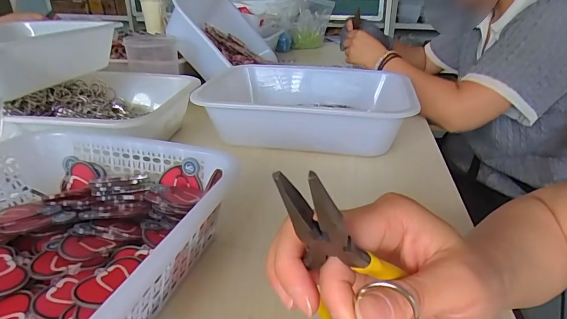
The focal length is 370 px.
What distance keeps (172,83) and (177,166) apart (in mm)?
320

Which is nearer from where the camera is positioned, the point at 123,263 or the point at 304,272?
the point at 304,272

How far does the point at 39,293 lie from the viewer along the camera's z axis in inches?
10.88

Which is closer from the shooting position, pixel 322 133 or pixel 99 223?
pixel 99 223

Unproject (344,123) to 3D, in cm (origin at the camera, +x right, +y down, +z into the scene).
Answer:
(8.3, -4.9, 50.0)

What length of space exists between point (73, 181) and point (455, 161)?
2.561ft

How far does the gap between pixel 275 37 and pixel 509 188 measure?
80.5 centimetres

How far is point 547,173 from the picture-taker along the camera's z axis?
77.6 centimetres

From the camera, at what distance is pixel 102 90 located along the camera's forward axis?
66.7 cm

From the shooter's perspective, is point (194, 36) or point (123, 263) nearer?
point (123, 263)

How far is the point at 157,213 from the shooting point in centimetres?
34.2

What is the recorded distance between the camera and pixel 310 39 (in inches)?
52.16

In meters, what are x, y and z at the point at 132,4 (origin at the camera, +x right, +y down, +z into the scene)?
(-0.789, -0.813, 1.950)

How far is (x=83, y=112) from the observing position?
593 millimetres

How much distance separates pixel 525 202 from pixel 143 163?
375 millimetres

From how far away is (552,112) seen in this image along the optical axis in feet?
2.33

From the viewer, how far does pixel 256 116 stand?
1.690 ft

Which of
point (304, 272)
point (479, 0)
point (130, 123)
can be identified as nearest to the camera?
point (304, 272)

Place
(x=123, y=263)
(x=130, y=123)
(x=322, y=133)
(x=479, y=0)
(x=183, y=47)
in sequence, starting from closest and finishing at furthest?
(x=123, y=263) < (x=130, y=123) < (x=322, y=133) < (x=183, y=47) < (x=479, y=0)

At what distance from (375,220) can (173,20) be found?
27.85 inches

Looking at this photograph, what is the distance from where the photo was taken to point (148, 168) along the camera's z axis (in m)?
0.40

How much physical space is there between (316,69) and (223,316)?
508 mm

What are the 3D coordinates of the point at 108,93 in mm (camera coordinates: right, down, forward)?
(-314, -120, 672)
